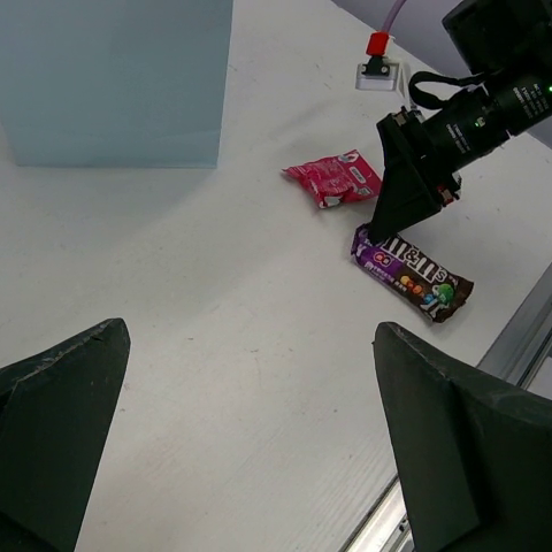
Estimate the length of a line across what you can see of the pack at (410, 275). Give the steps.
Real span ≈ 12.3 cm
Endpoints: (353, 240), (460, 306)
Span in pixels = √((460 − 353)² + (306 − 240)²) = 126 px
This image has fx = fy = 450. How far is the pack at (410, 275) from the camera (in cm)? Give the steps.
Depth = focal length × real span ÷ span in pixels = 450 × 12.3 ÷ 126 = 43.9 cm
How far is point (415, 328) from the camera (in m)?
0.446
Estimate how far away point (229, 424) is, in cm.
36.6
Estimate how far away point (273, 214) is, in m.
0.487
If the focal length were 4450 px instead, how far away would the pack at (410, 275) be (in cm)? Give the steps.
Depth = focal length × real span ÷ span in pixels = 4450 × 12.3 ÷ 126 = 434.4 cm
